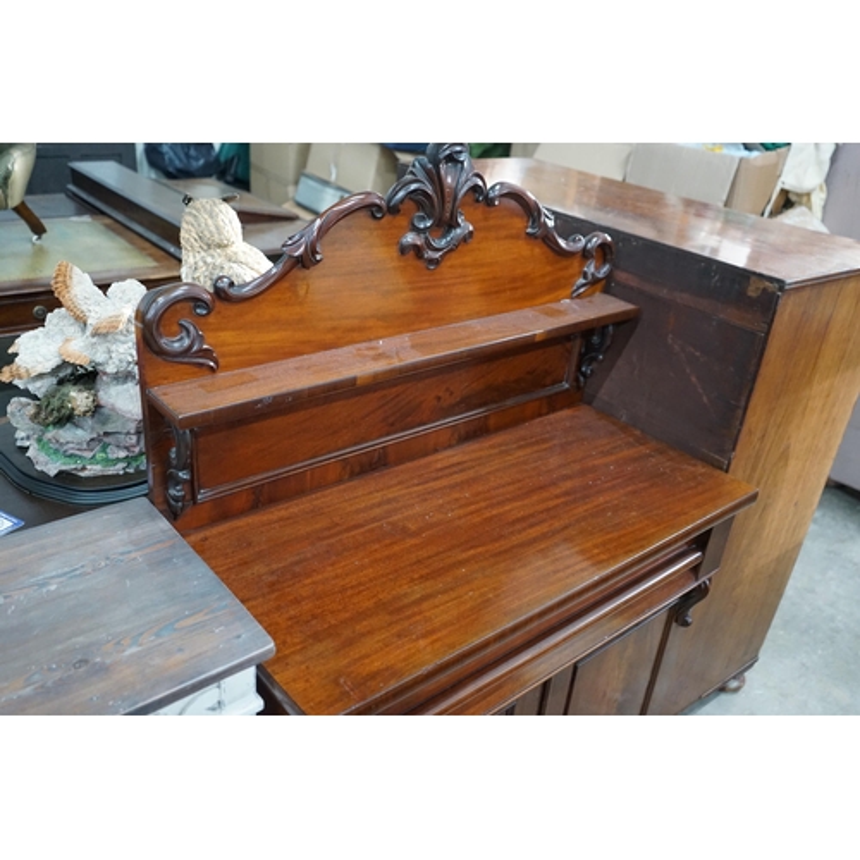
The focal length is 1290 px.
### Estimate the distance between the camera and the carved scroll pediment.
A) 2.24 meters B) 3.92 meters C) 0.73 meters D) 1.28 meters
A

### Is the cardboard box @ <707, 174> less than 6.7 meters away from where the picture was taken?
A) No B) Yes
B

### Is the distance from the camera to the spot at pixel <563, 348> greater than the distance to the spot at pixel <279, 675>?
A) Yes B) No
A

